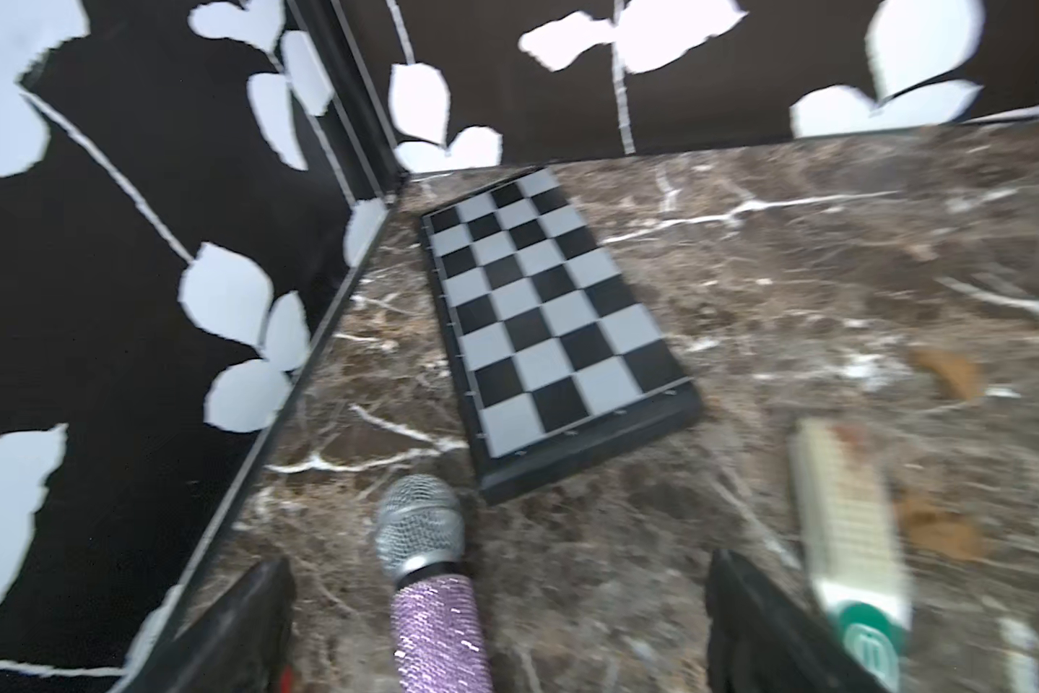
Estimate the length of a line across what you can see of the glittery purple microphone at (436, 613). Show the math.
Real size ≈ 4.1 cm
Edge pixels: (391, 621), (477, 606)
Apparent size = sqrt((477 - 391)^2 + (621 - 606)^2) = 87 px
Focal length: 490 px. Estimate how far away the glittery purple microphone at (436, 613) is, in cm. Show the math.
Depth = focal length * real size / apparent size = 490 * 4.1 / 87 = 23.1 cm
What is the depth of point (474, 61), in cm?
50.6
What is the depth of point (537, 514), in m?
0.29
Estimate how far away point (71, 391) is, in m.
0.30
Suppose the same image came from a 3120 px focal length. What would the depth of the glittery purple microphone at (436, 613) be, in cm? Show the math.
Depth = focal length * real size / apparent size = 3120 * 4.1 / 87 = 147.0 cm
